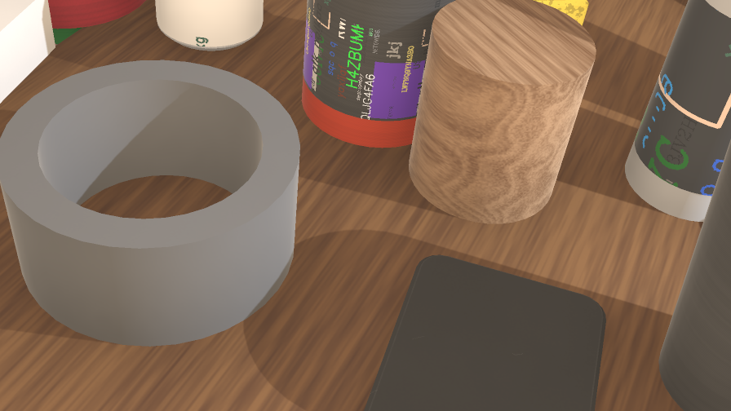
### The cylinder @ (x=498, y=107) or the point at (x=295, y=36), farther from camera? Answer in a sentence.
In this photo, of the cylinder @ (x=498, y=107) and the point at (x=295, y=36), the more distant one is the point at (x=295, y=36).

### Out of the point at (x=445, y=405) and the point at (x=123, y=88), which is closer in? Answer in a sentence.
Of the point at (x=445, y=405) and the point at (x=123, y=88), the camera is closer to the point at (x=445, y=405).

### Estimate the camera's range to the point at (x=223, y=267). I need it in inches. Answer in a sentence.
Seen from the camera, the point at (x=223, y=267) lies at a depth of 11.4 inches.

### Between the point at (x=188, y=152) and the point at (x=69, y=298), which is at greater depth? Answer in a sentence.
As for the point at (x=188, y=152) and the point at (x=69, y=298), the farther away is the point at (x=188, y=152).

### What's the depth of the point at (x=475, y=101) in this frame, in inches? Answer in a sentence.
From the viewpoint of this photo, the point at (x=475, y=101) is 12.9 inches away.

